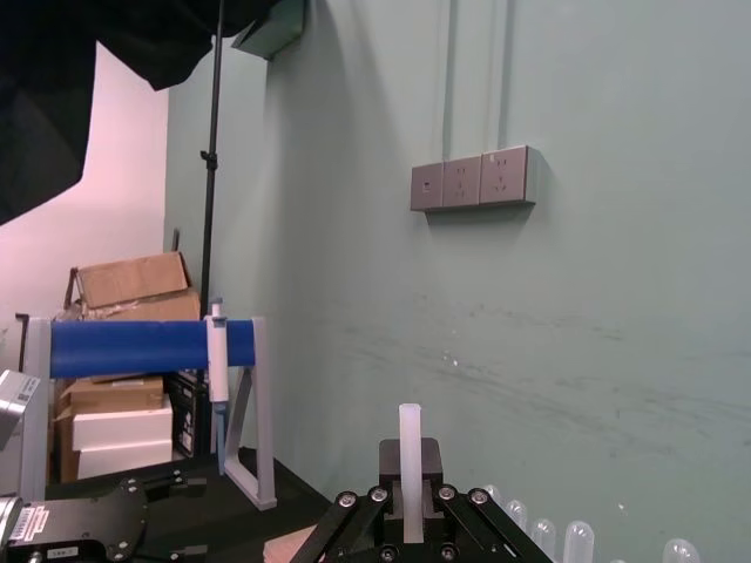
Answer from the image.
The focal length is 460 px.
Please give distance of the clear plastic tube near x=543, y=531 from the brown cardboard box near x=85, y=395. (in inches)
69
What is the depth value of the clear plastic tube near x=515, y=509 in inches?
12
